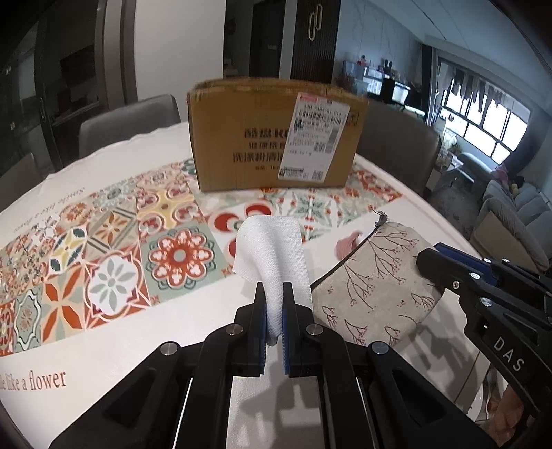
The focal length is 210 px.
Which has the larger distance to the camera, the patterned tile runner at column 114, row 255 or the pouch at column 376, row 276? patterned tile runner
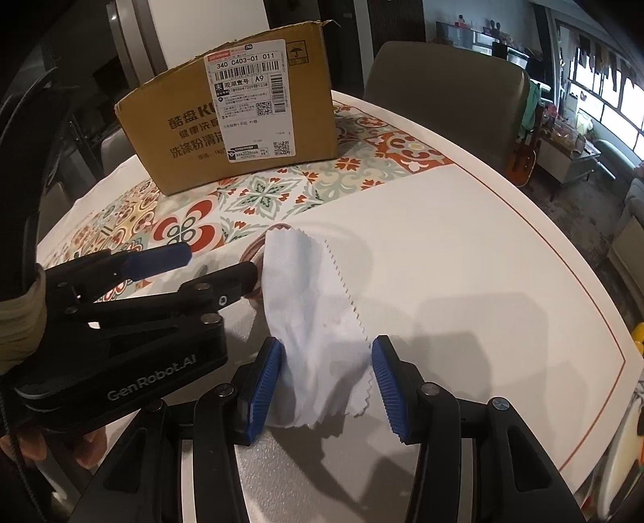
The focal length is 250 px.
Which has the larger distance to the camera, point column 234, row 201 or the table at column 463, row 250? point column 234, row 201
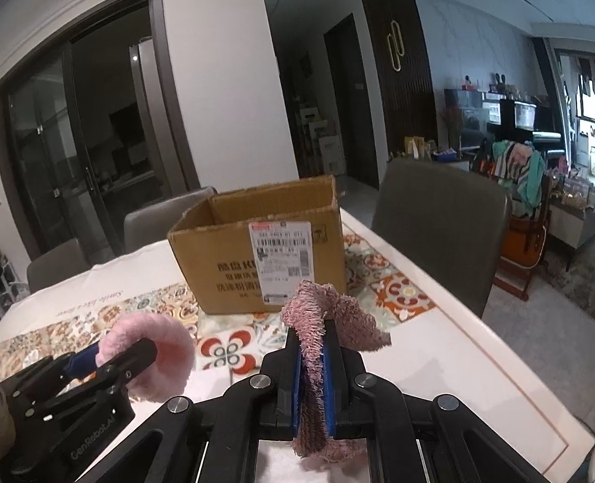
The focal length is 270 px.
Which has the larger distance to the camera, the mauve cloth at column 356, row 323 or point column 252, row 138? point column 252, row 138
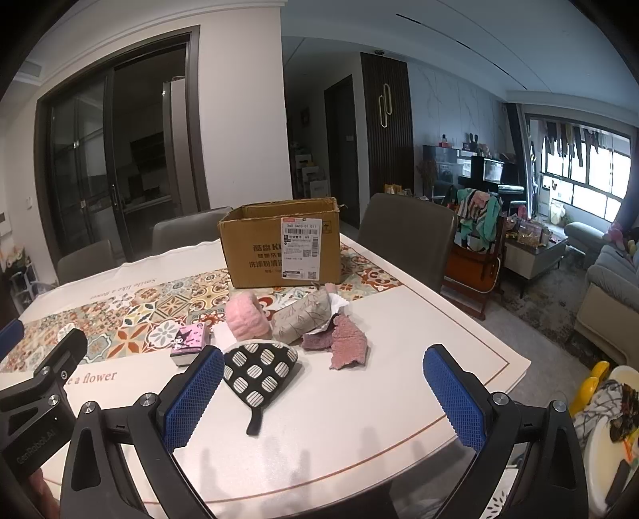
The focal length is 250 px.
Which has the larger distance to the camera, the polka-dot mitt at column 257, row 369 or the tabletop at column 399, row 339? tabletop
